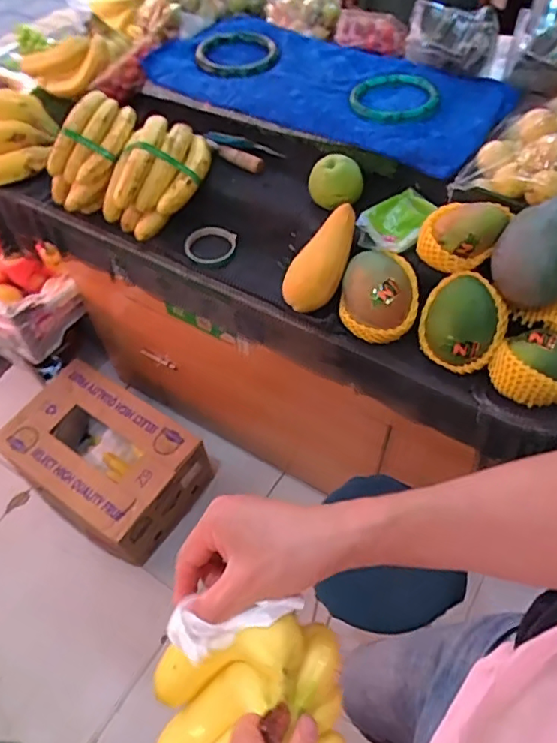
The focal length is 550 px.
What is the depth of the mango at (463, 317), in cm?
76.6
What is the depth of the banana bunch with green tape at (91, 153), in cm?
97.7
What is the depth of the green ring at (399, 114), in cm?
92.6
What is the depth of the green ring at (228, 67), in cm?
104.5
